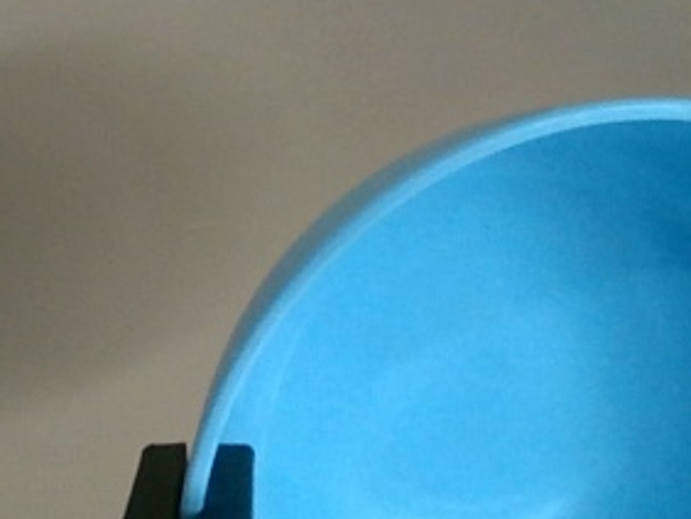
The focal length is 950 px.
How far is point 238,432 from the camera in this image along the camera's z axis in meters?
0.172

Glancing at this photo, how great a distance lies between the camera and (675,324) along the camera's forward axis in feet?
0.611

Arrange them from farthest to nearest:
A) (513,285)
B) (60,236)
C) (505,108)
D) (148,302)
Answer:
(505,108) > (148,302) > (60,236) > (513,285)

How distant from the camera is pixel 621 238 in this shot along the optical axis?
180mm

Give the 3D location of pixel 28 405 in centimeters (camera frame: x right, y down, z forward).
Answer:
(-13.4, 6.1, 39.9)

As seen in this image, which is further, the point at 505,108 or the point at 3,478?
the point at 505,108

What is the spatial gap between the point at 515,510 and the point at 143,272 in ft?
0.772

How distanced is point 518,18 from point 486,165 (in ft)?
0.872

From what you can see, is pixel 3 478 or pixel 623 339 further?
pixel 3 478

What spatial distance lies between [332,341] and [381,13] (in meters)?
0.240

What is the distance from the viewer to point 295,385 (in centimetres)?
17.8

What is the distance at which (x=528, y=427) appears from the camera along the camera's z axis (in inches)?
7.58

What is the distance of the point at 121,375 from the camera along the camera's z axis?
1.350 ft

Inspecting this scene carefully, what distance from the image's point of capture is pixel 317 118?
396 millimetres

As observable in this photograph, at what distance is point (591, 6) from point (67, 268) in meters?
0.258

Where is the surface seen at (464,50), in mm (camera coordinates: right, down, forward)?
(51, -92, 412)

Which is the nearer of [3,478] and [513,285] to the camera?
[513,285]

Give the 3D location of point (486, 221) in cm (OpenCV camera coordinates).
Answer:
(2.5, -0.7, 17.7)

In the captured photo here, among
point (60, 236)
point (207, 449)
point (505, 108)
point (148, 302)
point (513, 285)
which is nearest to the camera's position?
point (207, 449)

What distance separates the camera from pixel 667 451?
0.626 ft

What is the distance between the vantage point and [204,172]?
385 millimetres

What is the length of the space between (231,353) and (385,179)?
36 millimetres

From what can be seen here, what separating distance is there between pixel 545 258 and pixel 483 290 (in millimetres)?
13
